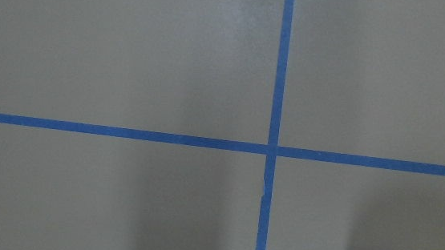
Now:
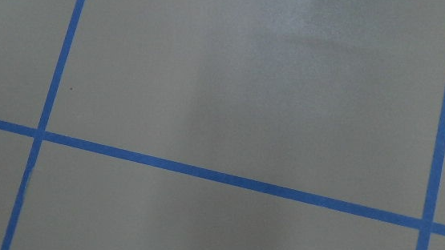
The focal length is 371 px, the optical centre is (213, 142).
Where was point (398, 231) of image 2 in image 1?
[248, 158]
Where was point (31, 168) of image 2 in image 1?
out of view
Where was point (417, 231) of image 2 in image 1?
[264, 155]
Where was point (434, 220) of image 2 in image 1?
[279, 144]
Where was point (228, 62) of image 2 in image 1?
[86, 19]
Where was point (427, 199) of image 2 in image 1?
[272, 126]
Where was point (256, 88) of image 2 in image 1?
[114, 41]
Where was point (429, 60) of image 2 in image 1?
out of view
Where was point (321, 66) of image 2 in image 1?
[171, 15]
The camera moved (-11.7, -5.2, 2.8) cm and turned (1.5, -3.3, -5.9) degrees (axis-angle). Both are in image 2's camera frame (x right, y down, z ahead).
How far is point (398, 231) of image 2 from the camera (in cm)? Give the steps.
Match in image 1: (248, 158)
Lens distortion: small
Without the rotation = (248, 158) rotated by (-1.5, 3.3, 5.9) degrees = (267, 173)
Disparity in x = 267 - 398 = -131 px
Pixels from centre = 267 - 213 = 54 px
Depth = (focal length * move right - pixels from centre * move ahead) / disparity = (371 * (-11.7) - 54 * 2.8) / (-131) = (-4340.7 - 151.2) / (-131) = -4491.9 / (-131) = 34.3 cm
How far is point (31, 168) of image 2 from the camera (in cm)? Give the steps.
Match in image 1: out of view, so can't triangulate
Estimated depth ~ 40.2 cm
